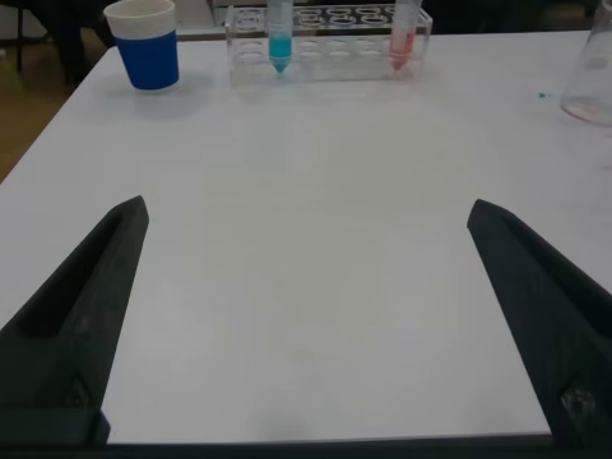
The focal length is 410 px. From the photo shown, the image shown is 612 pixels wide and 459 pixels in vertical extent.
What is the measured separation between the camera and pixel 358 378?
0.238 meters

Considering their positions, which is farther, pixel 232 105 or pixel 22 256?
pixel 232 105

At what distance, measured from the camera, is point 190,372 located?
0.235 metres

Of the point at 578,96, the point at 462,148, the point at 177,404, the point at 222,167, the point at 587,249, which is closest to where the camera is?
the point at 177,404

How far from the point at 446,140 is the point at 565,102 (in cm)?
15.5

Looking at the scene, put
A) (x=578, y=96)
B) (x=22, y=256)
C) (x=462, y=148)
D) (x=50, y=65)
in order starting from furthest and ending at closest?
(x=50, y=65) > (x=578, y=96) > (x=462, y=148) > (x=22, y=256)

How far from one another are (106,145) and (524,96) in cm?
47.1

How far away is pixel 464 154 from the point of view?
40.4 centimetres

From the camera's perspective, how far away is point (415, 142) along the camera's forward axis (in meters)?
0.418

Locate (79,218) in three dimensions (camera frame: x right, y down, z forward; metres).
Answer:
(-0.185, -0.009, 0.324)

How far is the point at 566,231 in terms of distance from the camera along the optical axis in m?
0.331

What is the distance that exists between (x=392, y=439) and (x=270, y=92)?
39.7 centimetres

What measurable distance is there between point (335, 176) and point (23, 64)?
281.5 cm

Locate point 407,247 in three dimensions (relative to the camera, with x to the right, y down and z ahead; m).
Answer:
(0.075, 0.014, 0.313)

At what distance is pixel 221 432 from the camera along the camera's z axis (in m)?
0.212

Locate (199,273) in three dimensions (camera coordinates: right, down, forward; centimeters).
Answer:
(-7.6, 3.1, 28.8)

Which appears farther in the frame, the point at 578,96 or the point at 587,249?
the point at 578,96

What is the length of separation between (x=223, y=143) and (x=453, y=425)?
310 millimetres

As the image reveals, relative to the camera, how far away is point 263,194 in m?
0.352

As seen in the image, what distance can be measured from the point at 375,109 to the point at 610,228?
0.806 feet

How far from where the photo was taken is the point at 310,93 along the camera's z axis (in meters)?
0.493

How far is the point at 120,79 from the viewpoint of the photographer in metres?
0.511

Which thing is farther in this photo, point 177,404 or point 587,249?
point 587,249
